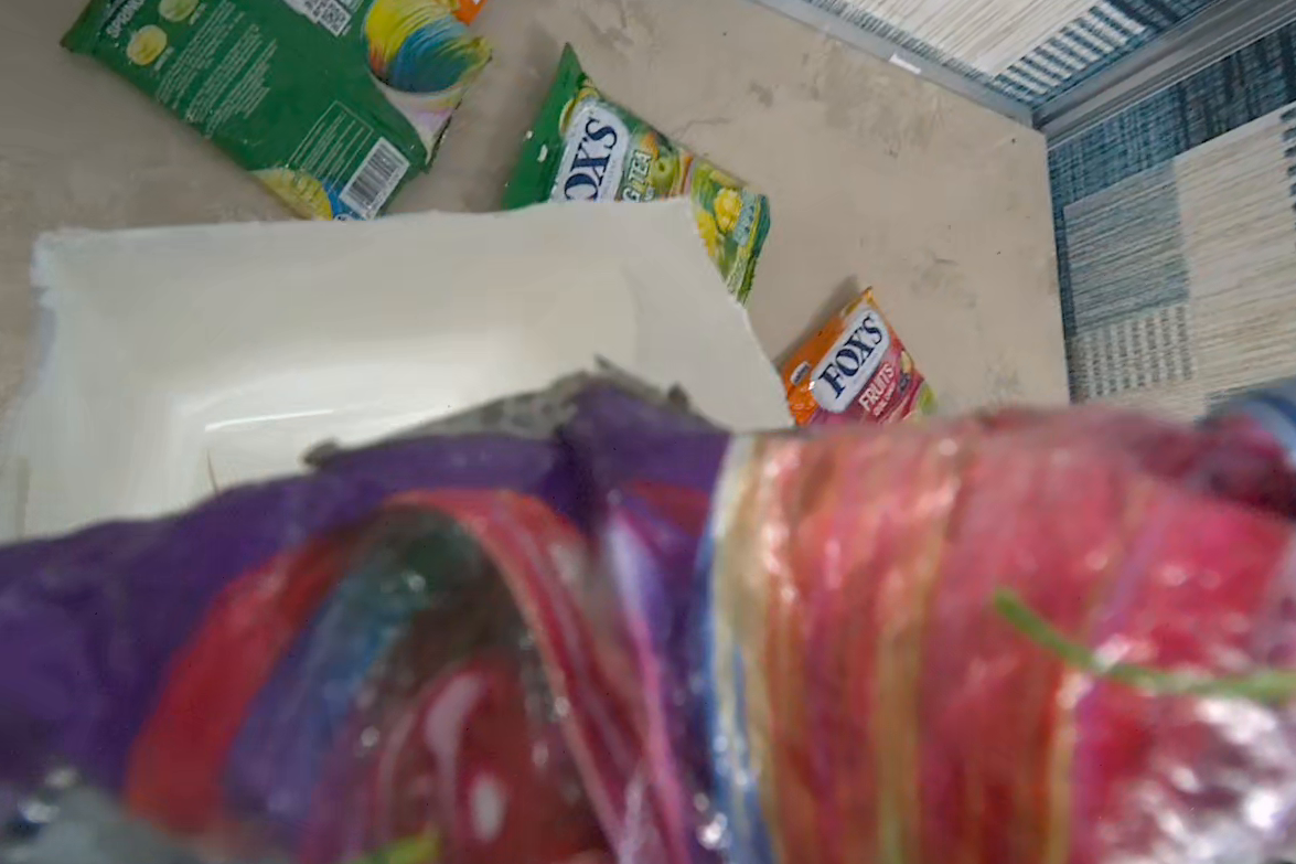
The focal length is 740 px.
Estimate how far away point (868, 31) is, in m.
0.646
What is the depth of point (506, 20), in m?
0.455
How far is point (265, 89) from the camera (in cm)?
35.6
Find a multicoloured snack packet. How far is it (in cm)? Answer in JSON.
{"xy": [591, 156], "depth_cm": 44.5}
